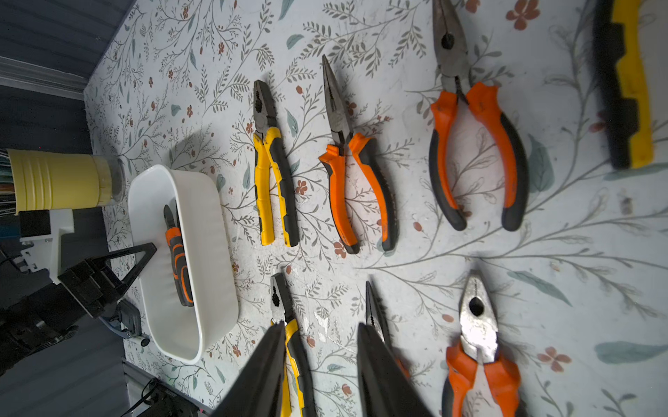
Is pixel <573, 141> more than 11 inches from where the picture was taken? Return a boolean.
False
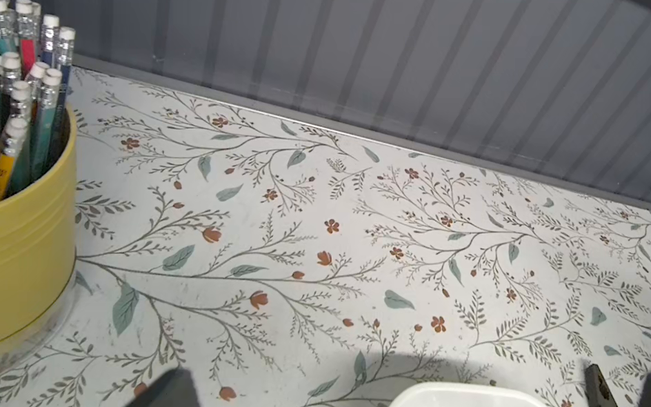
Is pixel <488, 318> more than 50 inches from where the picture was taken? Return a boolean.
False
